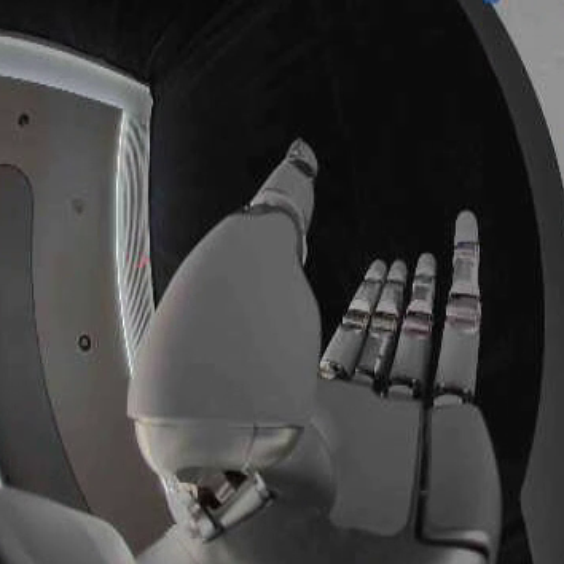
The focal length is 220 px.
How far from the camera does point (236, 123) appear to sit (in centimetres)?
74.6

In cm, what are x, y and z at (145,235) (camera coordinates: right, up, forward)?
(-87.9, 21.7, 124.5)

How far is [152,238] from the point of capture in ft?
3.999

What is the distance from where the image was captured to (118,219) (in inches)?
45.17

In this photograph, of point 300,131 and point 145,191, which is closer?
point 300,131

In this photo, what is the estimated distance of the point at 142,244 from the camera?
1236mm

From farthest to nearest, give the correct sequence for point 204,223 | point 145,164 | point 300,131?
point 145,164, point 204,223, point 300,131

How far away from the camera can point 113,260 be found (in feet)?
3.746

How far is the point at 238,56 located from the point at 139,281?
115.7 cm

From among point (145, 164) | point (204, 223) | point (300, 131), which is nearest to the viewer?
point (300, 131)

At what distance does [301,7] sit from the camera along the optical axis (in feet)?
1.749

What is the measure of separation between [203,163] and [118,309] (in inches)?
36.38

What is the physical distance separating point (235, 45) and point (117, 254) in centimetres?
115.2

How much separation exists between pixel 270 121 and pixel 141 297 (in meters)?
1.156

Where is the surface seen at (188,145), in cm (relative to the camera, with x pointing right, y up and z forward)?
(-47.0, 51.6, 93.2)

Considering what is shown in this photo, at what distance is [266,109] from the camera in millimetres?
661

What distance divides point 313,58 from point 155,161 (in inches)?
42.46

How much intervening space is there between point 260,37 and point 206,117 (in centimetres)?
36.8

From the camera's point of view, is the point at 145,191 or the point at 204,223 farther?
the point at 145,191

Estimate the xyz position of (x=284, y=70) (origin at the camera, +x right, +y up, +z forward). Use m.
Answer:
(-0.008, 0.578, 0.607)

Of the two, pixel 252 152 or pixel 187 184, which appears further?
pixel 187 184

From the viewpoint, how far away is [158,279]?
1205 millimetres

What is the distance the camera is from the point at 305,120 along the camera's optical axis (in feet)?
1.926
